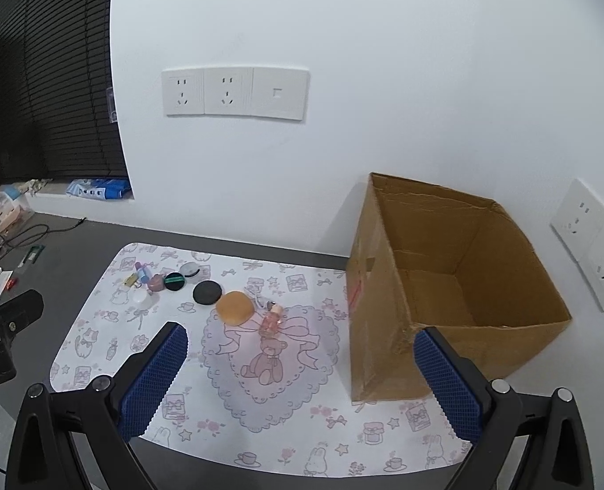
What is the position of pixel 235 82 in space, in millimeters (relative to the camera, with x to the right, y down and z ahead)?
(-107, -263, 377)

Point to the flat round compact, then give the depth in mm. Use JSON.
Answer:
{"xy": [206, 292], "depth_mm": 484}

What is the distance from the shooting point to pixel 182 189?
0.531 meters

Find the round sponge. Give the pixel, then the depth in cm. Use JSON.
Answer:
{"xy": [234, 308], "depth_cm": 45.7}

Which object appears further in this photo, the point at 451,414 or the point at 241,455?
the point at 241,455

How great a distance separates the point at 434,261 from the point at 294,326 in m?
0.336

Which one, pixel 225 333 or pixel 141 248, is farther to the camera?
pixel 141 248

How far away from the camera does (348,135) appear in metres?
0.427

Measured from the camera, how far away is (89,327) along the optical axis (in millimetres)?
390

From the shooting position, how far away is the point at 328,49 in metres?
0.333

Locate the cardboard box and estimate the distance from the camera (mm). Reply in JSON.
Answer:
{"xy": [453, 287], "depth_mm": 537}

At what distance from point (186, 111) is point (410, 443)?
663 mm

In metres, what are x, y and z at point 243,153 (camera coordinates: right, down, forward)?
(-0.105, -0.165, 0.468)

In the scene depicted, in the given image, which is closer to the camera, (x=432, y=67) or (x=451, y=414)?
(x=451, y=414)

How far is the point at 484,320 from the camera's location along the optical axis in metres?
0.431

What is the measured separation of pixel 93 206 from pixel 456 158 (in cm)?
86.7

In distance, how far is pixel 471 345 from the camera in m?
0.235

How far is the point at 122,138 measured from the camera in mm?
452

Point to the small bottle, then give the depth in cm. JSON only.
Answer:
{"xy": [272, 320], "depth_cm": 43.9}

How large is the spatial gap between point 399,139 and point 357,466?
1.696 ft

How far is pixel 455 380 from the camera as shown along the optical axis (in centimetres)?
7.2
